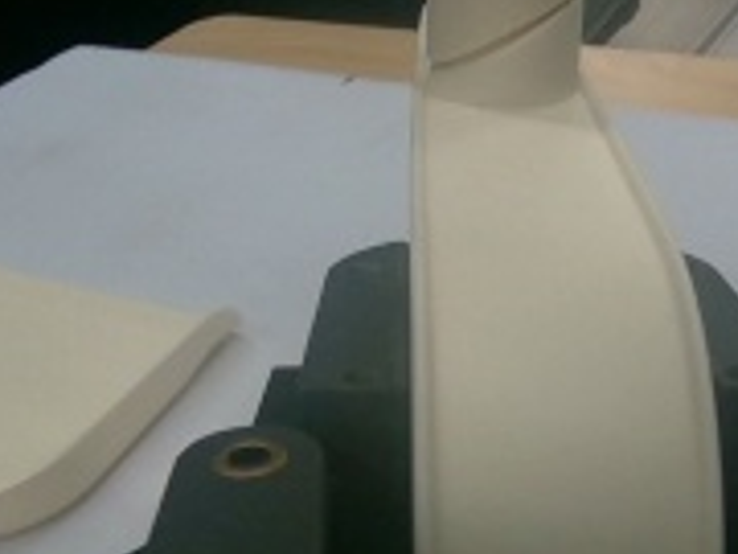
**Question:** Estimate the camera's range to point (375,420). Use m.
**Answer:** Approx. 0.078 meters.

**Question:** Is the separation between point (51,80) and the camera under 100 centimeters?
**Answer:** Yes.

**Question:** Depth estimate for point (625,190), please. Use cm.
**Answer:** Approx. 8.7 centimeters.

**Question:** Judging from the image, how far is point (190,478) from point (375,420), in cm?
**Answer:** Approx. 1.6 centimeters.

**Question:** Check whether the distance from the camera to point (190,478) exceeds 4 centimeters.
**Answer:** Yes.

